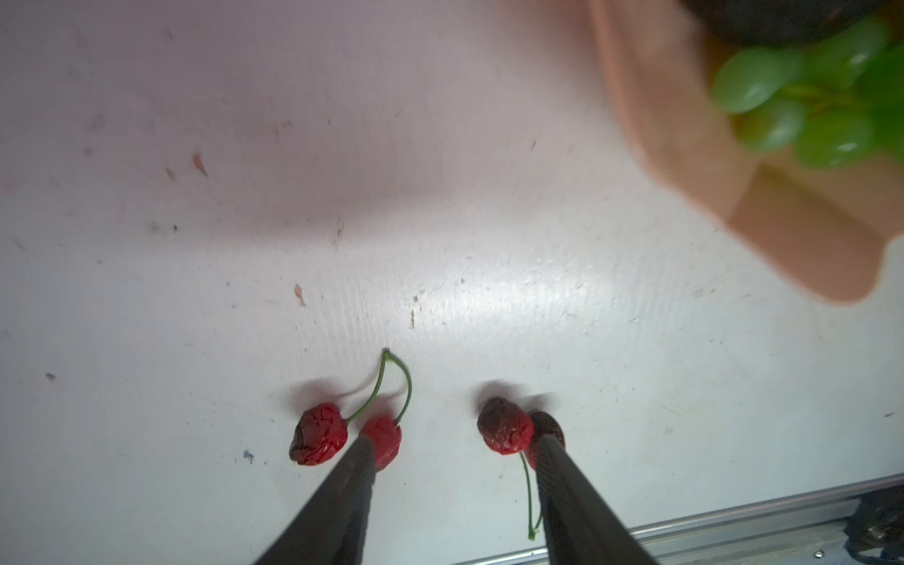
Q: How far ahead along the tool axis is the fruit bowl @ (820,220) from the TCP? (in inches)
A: ~1.9 in
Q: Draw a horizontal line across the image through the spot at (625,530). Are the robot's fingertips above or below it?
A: Above
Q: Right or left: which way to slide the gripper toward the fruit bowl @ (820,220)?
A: Right
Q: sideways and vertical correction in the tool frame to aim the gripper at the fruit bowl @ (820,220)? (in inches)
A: Right 5.3 in, then up 2.1 in
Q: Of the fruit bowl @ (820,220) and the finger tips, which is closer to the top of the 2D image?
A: The fruit bowl @ (820,220)
